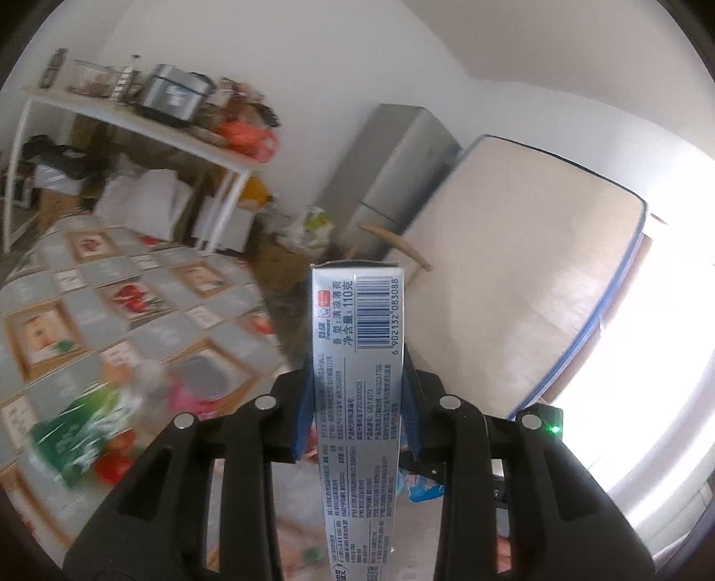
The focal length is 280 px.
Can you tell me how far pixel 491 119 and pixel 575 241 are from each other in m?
2.385

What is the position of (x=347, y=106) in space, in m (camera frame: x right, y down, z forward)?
(-0.098, -1.547, 2.024)

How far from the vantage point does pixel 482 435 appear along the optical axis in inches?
2.42

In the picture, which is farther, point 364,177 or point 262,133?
point 364,177

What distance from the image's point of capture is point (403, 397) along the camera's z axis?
0.318 feet

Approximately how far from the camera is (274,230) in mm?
1755

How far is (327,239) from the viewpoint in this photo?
1969 mm

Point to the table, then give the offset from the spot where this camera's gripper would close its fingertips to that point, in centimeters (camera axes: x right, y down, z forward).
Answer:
(148, 286), offset (-41.7, -3.0, 29.6)

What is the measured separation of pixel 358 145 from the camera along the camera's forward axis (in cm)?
216.4

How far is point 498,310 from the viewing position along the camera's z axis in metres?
1.426

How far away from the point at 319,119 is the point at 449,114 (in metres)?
1.504

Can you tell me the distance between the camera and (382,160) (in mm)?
1888

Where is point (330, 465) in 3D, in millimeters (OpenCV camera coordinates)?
(-12, 75, 96)

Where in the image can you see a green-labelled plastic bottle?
(90,429)

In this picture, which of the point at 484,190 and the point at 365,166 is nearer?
the point at 484,190

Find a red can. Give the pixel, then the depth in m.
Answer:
[197, 389], 0.240 m

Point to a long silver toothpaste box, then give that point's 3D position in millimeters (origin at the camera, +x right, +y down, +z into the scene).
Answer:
(360, 358), at (0, 27, 99)

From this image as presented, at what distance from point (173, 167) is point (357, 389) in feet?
6.508

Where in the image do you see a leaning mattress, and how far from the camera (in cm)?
(527, 277), 135.4 cm

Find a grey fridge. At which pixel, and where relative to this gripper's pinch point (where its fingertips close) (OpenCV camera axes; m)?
[393, 174], offset (0.258, -0.849, 1.790)

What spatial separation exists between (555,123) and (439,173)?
1.799m

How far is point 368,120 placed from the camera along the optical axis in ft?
7.113

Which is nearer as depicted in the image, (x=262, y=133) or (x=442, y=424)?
(x=442, y=424)
